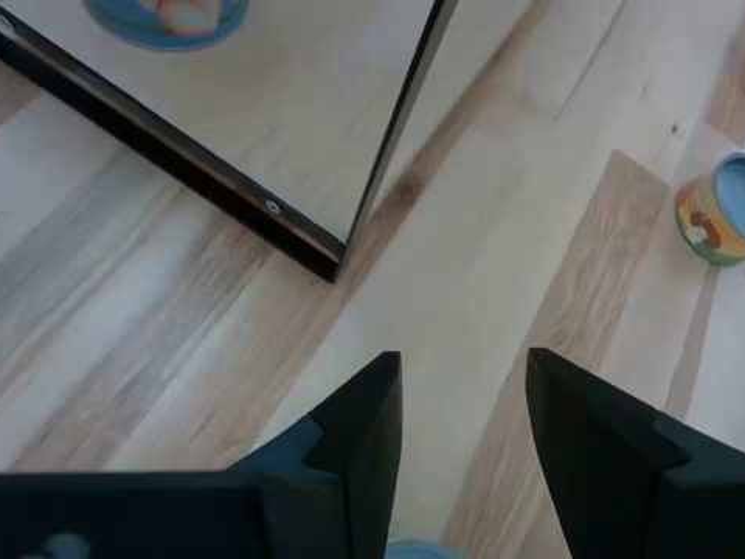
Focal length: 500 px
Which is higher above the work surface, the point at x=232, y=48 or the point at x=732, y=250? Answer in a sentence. Of the point at x=232, y=48 and the point at x=732, y=250, the point at x=232, y=48 is higher.
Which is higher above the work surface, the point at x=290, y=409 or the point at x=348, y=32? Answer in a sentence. The one that's higher is the point at x=348, y=32.
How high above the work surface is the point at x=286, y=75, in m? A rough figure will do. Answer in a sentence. The point at x=286, y=75 is 0.04 metres above the work surface.
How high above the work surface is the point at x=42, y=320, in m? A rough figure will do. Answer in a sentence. The point at x=42, y=320 is 0.00 metres above the work surface.
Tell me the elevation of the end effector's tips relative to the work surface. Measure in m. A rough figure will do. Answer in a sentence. The tool tip's height over the work surface is 0.13 metres.
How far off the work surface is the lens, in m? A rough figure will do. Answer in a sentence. The lens's height over the work surface is 0.24 metres.
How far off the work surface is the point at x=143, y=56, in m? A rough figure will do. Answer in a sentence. The point at x=143, y=56 is 0.05 metres above the work surface.
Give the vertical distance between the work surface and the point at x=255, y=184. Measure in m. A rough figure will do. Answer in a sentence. The point at x=255, y=184 is 0.04 metres above the work surface.
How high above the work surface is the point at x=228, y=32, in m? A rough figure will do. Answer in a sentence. The point at x=228, y=32 is 0.04 metres above the work surface.
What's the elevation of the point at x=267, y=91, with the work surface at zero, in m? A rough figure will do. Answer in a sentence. The point at x=267, y=91 is 0.04 metres above the work surface.
